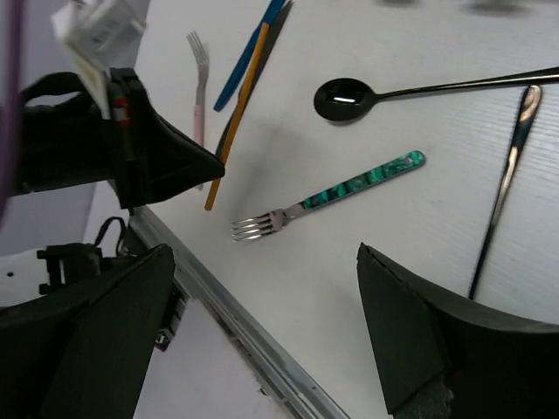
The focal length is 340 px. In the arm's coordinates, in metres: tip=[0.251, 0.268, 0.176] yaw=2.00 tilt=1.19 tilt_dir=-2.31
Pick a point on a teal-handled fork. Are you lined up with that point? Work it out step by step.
Teal-handled fork: at (349, 187)
Going straight down, the gripper lands at: (417, 256)
Gap right in the picture ≈ -0.051 m
Gap up in the picture ≈ 0.061 m
Picture right, in the arm's axes = (cos(yaw), sin(yaw)) = (cos(2.00), sin(2.00)) = (-0.416, 0.909)
Picture up, in the arm's axes = (-sin(yaw), cos(yaw)) = (-0.909, -0.416)
Move = gap right × picture right + gap up × picture up = -0.051 × (-0.416, 0.909) + 0.061 × (-0.909, -0.416) = (-0.034, -0.072) m
Goal = tip + move = (0.251, 0.268) + (-0.034, -0.072) = (0.217, 0.196) m
Distance to move = √((-0.034)² + (-0.072)²) = 0.080 m
Lined up (within 0.02 m)? 0.080 ≥ 0.02, so no
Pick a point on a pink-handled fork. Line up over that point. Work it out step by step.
Pink-handled fork: at (203, 78)
Going straight down, the gripper lands at: (417, 256)
Gap right in the picture ≈ -0.282 m
Gap up in the picture ≈ 0.249 m
Picture right, in the arm's axes = (cos(yaw), sin(yaw)) = (cos(2.00), sin(2.00)) = (-0.416, 0.909)
Picture up, in the arm's axes = (-sin(yaw), cos(yaw)) = (-0.909, -0.416)
Move = gap right × picture right + gap up × picture up = -0.282 × (-0.416, 0.909) + 0.249 × (-0.909, -0.416) = (-0.109, -0.360) m
Goal = tip + move = (0.251, 0.268) + (-0.109, -0.360) = (0.142, -0.092) m
Distance to move = √((-0.109)² + (-0.360)²) = 0.376 m
Already lined up (within 0.02 m)? 0.376 ≥ 0.02, so no
